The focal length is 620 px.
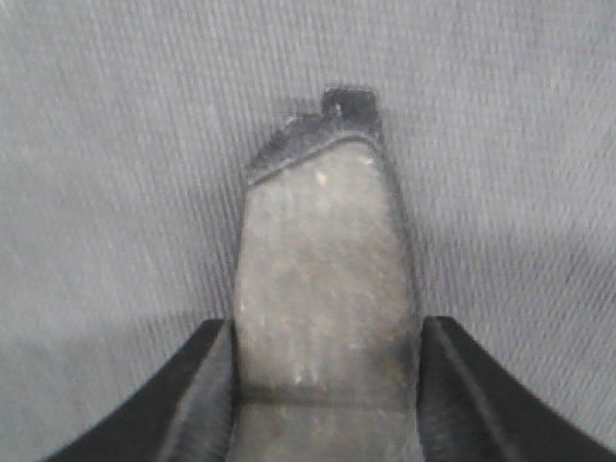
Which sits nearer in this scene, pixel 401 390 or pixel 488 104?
pixel 401 390

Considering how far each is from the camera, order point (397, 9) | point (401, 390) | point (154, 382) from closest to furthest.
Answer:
point (154, 382)
point (401, 390)
point (397, 9)

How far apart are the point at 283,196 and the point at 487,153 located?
5.5 centimetres

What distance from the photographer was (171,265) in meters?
0.15

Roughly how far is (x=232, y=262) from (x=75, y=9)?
0.07m

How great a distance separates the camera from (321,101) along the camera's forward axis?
0.14 metres

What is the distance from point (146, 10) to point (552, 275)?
0.11 metres

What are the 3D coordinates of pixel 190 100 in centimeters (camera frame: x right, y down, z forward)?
(-2.6, -2.9, 14.1)

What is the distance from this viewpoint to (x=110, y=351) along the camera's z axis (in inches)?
5.86

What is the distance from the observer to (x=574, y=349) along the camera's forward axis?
15.1 cm

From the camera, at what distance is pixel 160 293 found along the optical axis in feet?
0.48

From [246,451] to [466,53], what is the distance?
0.10 metres

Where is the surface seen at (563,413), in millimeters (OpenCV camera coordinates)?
(62, 44, 152)

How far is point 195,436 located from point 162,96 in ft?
0.26

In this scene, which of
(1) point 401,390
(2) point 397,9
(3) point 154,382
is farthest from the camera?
(2) point 397,9

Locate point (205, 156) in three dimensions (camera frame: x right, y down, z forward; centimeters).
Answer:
(-2.3, -1.7, 14.3)

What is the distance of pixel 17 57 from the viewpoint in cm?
13.9

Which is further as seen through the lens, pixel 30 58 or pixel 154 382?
pixel 30 58

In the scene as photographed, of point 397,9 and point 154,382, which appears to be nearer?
point 154,382

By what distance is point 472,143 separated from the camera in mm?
143

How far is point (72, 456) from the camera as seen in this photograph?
7.4 cm

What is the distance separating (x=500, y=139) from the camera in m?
0.14

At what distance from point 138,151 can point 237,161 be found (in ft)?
0.07
